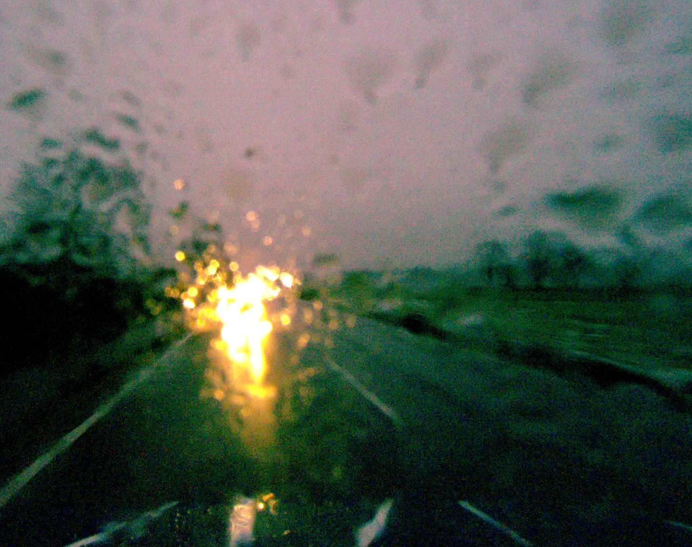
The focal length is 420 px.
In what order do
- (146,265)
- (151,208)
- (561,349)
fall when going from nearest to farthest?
(561,349) → (151,208) → (146,265)

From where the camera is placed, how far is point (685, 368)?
1457cm

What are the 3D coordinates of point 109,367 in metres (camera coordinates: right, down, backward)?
(-5.36, 2.12, -8.50)

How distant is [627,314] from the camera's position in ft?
118

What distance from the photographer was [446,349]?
11.7 metres

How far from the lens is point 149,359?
9.30 metres

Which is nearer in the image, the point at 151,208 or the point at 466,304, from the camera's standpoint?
the point at 151,208

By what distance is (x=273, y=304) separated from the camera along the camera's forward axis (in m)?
31.3

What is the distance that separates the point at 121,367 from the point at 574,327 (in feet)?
80.1

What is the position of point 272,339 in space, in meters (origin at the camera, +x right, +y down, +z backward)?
(-2.25, 1.93, -12.10)

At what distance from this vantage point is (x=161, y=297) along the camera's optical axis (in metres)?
27.7

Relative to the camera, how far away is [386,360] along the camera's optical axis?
942cm

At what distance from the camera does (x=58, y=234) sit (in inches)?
833

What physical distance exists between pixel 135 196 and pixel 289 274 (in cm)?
2291

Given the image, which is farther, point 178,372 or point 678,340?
point 678,340

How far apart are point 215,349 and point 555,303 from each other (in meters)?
47.7

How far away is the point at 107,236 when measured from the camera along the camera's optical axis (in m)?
21.3

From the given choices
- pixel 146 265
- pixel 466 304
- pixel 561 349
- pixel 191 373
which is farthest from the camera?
pixel 466 304

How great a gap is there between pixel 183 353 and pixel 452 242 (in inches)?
335

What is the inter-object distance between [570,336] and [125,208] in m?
23.3

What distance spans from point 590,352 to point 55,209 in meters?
24.0

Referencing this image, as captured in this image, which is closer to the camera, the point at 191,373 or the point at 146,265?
the point at 191,373

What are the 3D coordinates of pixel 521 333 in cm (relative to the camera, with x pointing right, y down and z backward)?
(777, 290, -2244)
